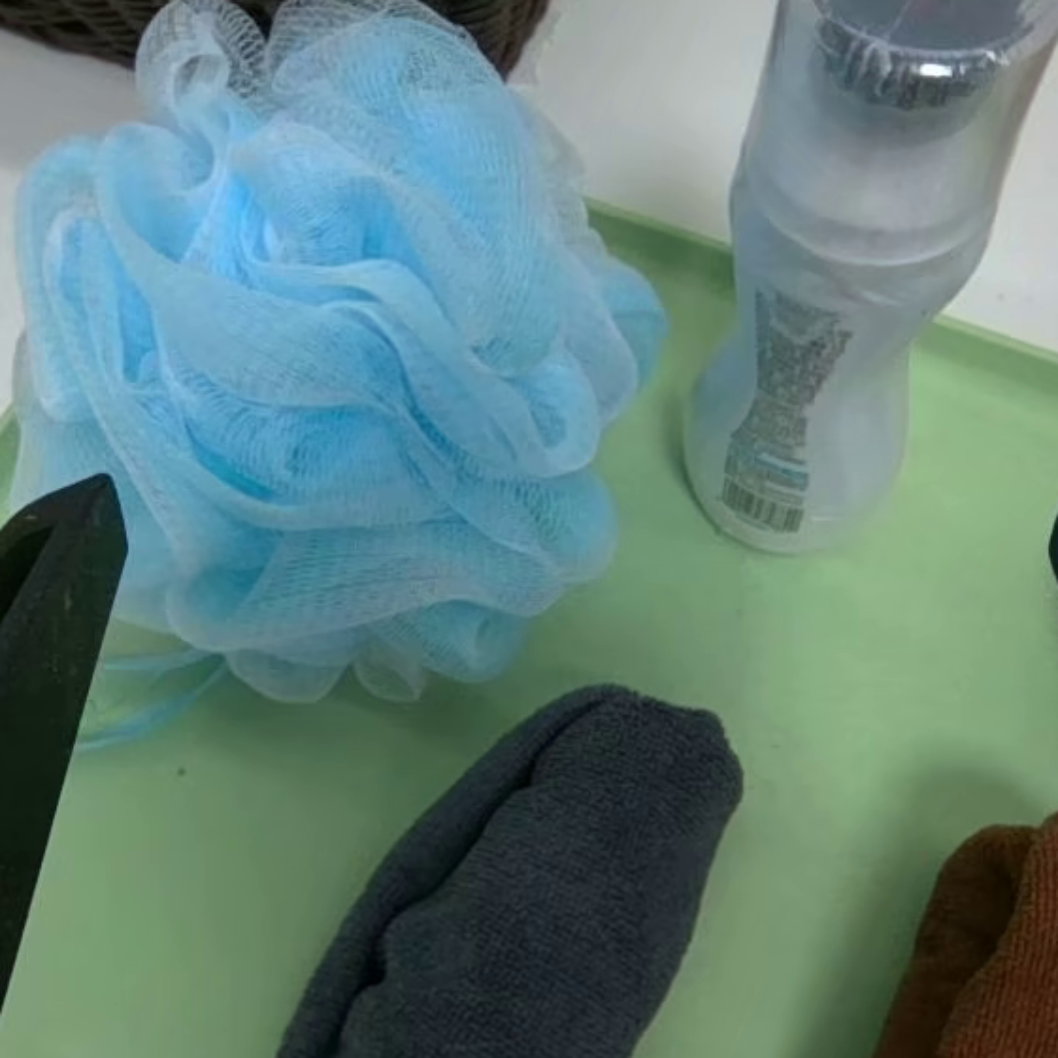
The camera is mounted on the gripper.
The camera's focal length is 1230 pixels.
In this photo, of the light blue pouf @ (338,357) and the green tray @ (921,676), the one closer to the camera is the light blue pouf.
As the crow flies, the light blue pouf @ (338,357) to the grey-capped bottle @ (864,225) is 8.6 cm.
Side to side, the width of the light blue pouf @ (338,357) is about 12.9 cm.
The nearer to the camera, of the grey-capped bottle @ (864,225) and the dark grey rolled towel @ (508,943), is the grey-capped bottle.
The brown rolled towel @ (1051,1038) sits 20.2 cm from the camera.
